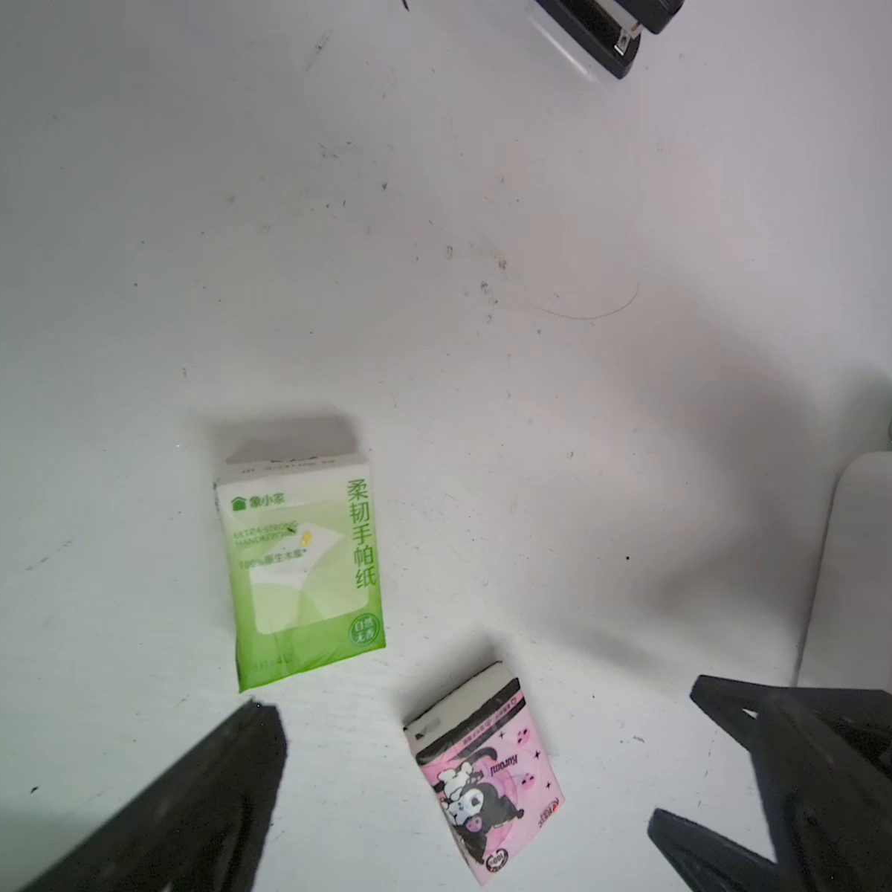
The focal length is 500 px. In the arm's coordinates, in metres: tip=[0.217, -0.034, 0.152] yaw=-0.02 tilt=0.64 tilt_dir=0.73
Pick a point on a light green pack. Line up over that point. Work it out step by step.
Light green pack: at (302, 571)
Spot straight below the gripper: (379, 562)
Offset right in the image ~ -0.028 m
Offset up in the image ~ 0.001 m
Image right, in the arm's axes = (cos(yaw), sin(yaw)) = (cos(-0.02), sin(-0.02)) = (1.000, -0.020)
Image up, in the arm's axes = (-sin(yaw), cos(yaw)) = (0.020, 1.000)
Move = offset right * image right + offset up * image up = -0.028 * (1.000, -0.020) + 0.001 * (0.020, 1.000) = (-0.028, 0.002) m
Goal = tip + move = (0.217, -0.034) + (-0.028, 0.002) = (0.189, -0.032) m
Distance to move = sqrt((-0.028)**2 + 0.002**2) = 0.028 m
Lined up before the move (within 0.02 m)? 0.028 >= 0.02, so no
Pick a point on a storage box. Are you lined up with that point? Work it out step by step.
Storage box: at (844, 578)
Spot straight below the gripper: (379, 562)
Offset right in the image ~ 0.322 m
Offset up in the image ~ -0.056 m
Image right, in the arm's axes = (cos(yaw), sin(yaw)) = (cos(-0.02), sin(-0.02)) = (1.000, -0.020)
Image up, in the arm's axes = (-sin(yaw), cos(yaw)) = (0.020, 1.000)
Move = offset right * image right + offset up * image up = 0.322 * (1.000, -0.020) + (-0.056) * (0.020, 1.000) = (0.321, -0.062) m
Goal = tip + move = (0.217, -0.034) + (0.321, -0.062) = (0.538, -0.096) m
Distance to move = sqrt(0.321**2 + (-0.062)**2) = 0.327 m
Lined up (within 0.02 m)? 0.327 >= 0.02, so no
